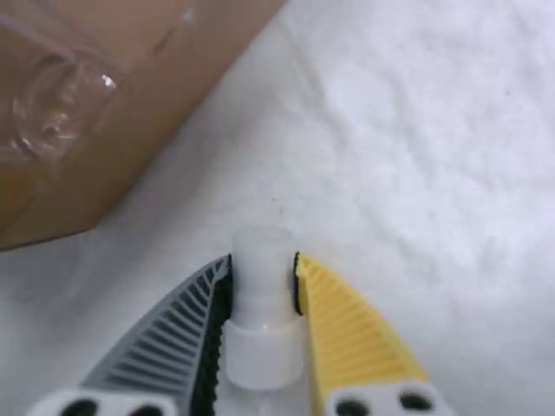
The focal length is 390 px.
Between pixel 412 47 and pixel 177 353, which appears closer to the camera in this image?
pixel 177 353

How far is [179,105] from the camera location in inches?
5.30

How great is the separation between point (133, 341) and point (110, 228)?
6.6 centimetres

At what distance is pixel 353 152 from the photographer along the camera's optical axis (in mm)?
147

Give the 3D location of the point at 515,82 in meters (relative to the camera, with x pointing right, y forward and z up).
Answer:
(0.090, 0.149, 0.048)

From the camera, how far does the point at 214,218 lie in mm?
146

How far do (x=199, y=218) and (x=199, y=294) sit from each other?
43 mm

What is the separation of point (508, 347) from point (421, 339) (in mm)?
32

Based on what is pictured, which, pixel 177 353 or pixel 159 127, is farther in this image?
pixel 159 127

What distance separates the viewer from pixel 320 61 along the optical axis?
0.487ft

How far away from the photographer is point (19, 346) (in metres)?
0.144

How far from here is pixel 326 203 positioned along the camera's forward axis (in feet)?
0.480

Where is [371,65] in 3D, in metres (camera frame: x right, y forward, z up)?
(0.035, 0.149, 0.055)

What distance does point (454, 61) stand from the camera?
149 millimetres

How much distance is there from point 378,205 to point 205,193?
0.213 feet

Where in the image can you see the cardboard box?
(174, 52)

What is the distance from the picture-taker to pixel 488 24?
15.0 centimetres
